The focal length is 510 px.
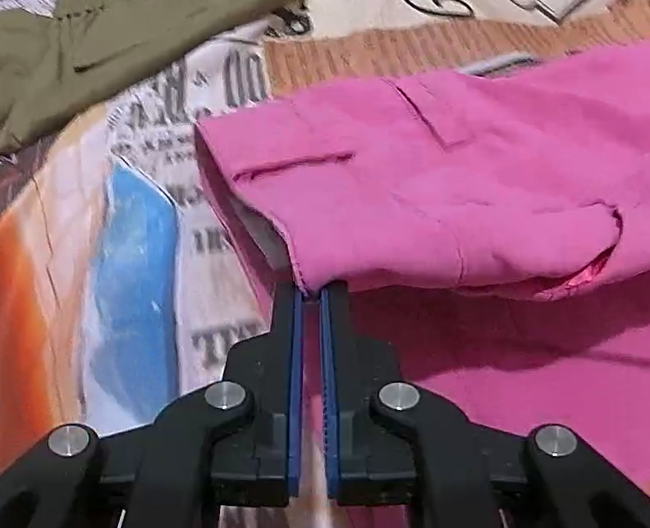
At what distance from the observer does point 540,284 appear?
0.14 meters

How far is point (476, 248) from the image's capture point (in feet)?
0.43

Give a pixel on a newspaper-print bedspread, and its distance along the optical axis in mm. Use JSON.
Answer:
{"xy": [161, 216], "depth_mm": 243}

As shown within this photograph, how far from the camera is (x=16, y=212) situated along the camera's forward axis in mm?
259

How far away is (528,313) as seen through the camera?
0.19 m

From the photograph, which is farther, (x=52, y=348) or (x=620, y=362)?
(x=52, y=348)

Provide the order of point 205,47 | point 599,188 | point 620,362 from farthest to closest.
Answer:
point 205,47
point 620,362
point 599,188

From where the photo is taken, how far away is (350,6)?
0.38 m

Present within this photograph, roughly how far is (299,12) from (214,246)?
241 mm

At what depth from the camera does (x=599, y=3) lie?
392 millimetres

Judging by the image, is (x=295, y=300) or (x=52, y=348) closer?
(x=295, y=300)

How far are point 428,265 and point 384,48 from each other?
0.28 meters

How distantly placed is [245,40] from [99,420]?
27.9 cm

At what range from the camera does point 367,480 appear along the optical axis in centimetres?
7.0

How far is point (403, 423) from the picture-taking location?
7.6 centimetres

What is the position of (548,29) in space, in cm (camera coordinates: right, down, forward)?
(20.7, -20.5, 39.0)

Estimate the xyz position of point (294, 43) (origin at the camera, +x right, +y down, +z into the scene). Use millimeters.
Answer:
(-23, -169, 360)
